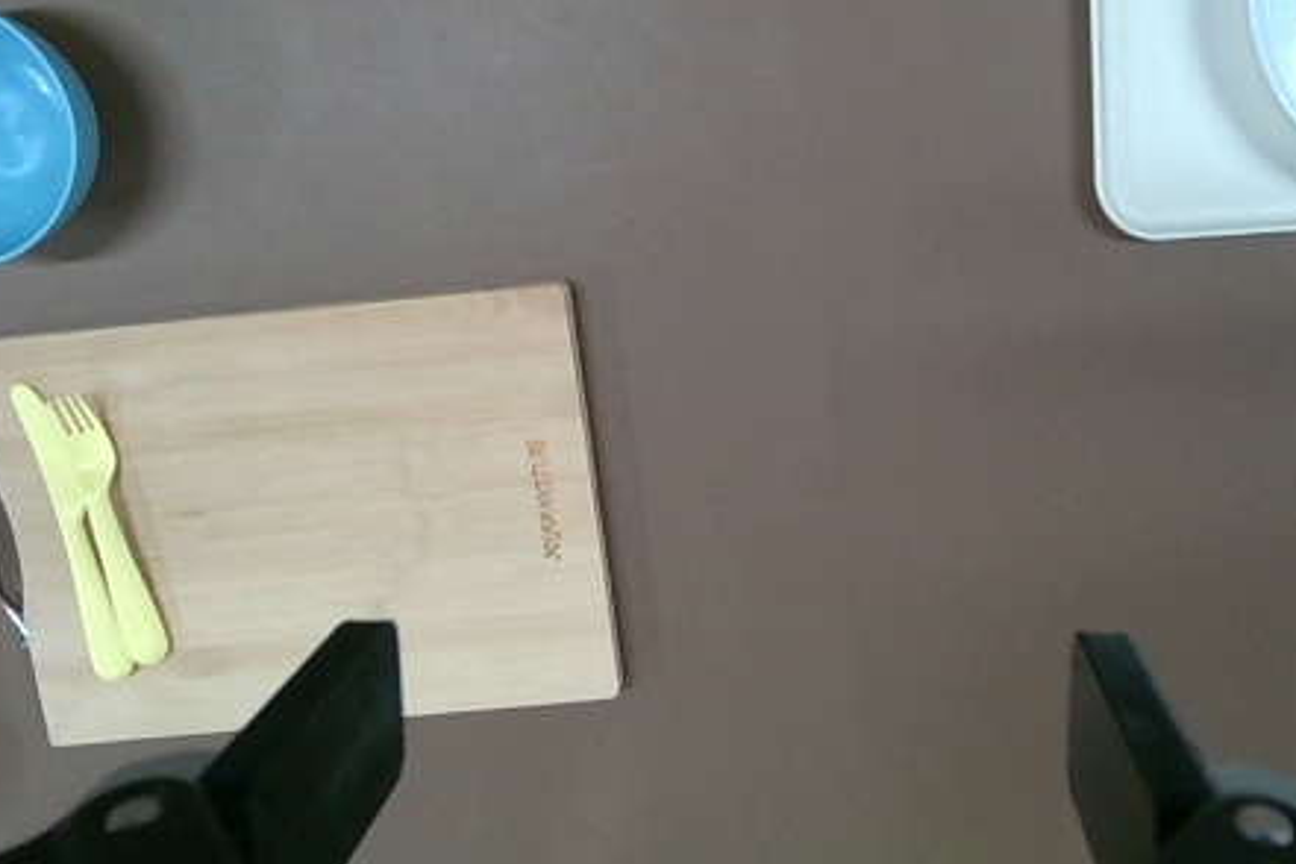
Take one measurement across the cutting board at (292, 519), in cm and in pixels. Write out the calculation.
Real size ≈ 32.7 cm
Endpoints: (16, 547), (595, 489)
Size in pixels = √((595 - 16)² + (547 - 489)²) = 582 px
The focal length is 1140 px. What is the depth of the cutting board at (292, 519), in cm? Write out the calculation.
Distance from the camera = focal length · real size / size in pixels = 1140 · 32.7 / 582 = 64.1 cm
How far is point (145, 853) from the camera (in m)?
0.098
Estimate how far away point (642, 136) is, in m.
0.611
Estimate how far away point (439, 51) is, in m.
0.604
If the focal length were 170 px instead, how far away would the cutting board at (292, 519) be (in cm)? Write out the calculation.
Distance from the camera = focal length · real size / size in pixels = 170 · 32.7 / 582 = 9.6 cm
